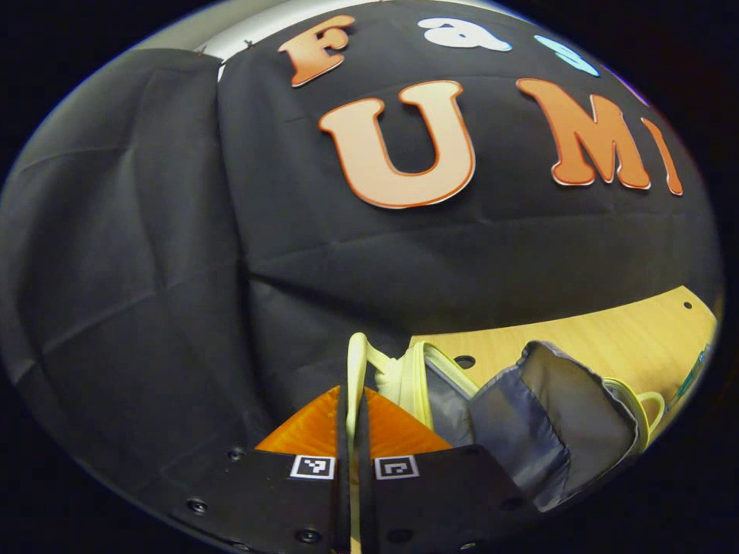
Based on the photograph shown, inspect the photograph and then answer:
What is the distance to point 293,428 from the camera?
85 millimetres

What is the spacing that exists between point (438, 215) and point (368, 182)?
188mm

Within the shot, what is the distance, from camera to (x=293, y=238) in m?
0.626

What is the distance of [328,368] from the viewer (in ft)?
2.318

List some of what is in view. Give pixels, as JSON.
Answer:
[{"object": "table", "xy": [600, 338]}]

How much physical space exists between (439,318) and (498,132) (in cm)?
58.8

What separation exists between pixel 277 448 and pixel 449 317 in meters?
0.668

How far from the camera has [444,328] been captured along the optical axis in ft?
2.296

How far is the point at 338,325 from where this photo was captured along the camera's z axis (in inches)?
28.24

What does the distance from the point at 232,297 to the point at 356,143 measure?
53.0 cm

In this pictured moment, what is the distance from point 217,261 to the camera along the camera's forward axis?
0.517 m

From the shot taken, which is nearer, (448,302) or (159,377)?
(159,377)

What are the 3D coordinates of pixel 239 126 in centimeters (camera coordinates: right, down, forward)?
(-36.6, -50.2, 51.2)

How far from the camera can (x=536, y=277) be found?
21.80 inches

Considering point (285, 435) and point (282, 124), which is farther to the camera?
point (282, 124)

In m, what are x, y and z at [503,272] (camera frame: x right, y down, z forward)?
(0.351, -0.014, 0.577)

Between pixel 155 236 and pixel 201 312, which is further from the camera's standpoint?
pixel 201 312

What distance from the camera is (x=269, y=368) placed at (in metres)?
0.622
